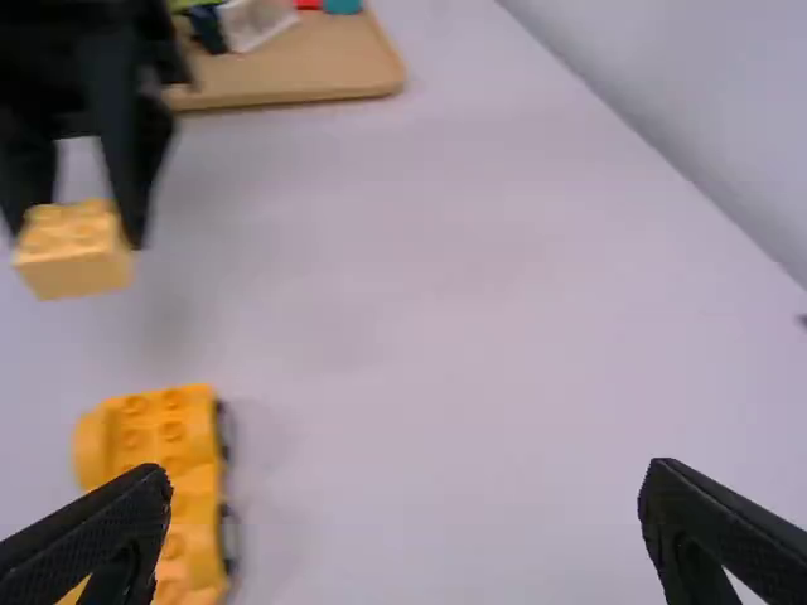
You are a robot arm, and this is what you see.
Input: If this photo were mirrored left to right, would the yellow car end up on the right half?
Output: yes
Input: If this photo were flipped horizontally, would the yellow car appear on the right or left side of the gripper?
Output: right
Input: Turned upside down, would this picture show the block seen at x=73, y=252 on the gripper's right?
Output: yes
